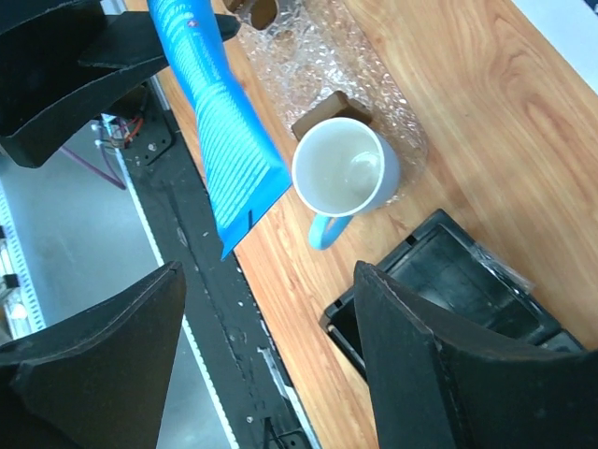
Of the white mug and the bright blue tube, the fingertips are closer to the bright blue tube.
